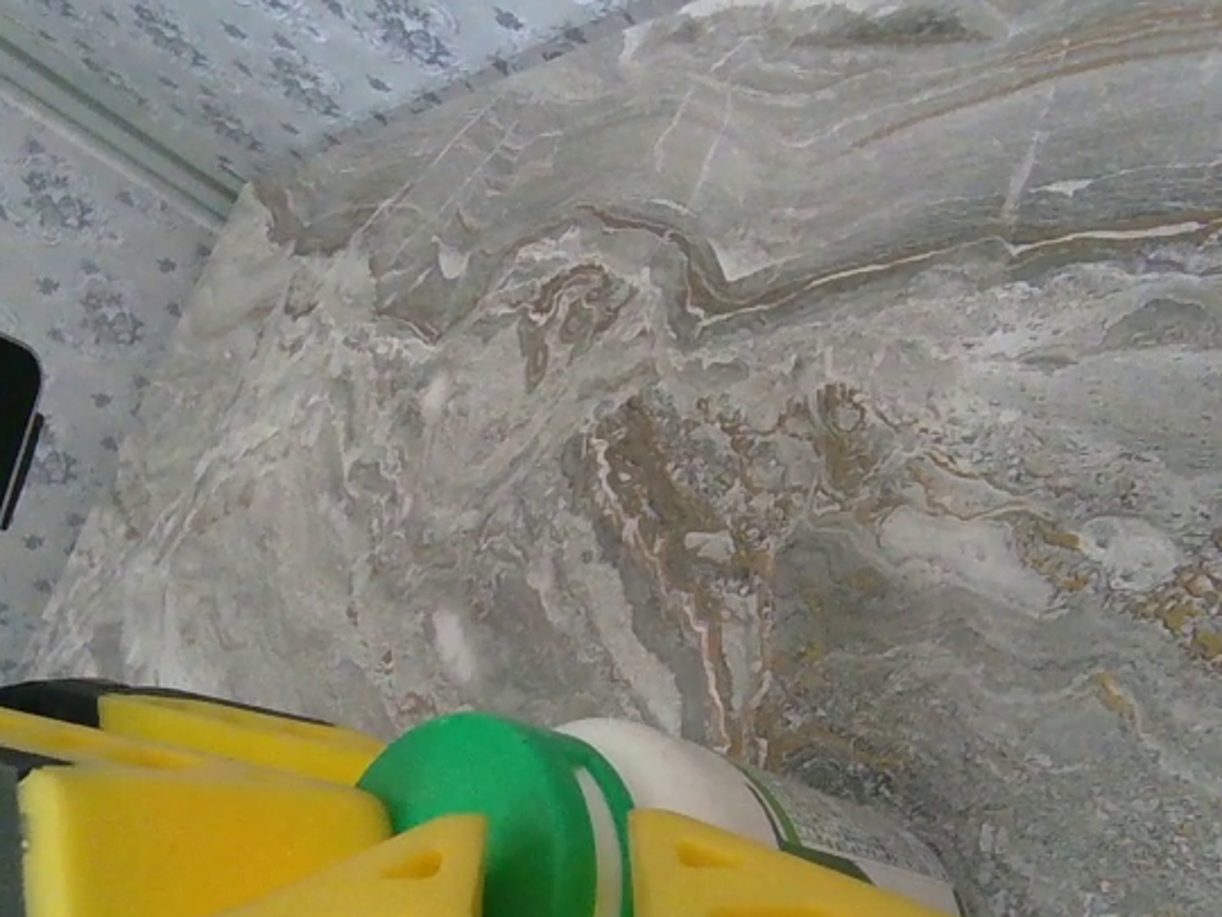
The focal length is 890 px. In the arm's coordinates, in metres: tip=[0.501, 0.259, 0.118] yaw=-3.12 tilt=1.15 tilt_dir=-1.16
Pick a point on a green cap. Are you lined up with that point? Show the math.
Green cap: at (494, 809)
Where the gripper would land, going straight down: (562, 861)
Offset right in the image ~ -0.006 m
Offset up in the image ~ 0.005 m
Image right, in the arm's axes = (cos(yaw), sin(yaw)) = (cos(-3.12), sin(-3.12)) = (-1.000, -0.022)
Image up, in the arm's axes = (-sin(yaw), cos(yaw)) = (0.022, -1.000)
Move = offset right * image right + offset up * image up = -0.006 * (-1.000, -0.022) + 0.005 * (0.022, -1.000) = (0.006, -0.005) m
Target = tip + move = (0.501, 0.259) + (0.006, -0.005) = (0.507, 0.254) m
Length of the move = sqrt(0.006**2 + (-0.005)**2) = 0.008 m
Lined up (within 0.02 m)? 0.008 < 0.02, so yes
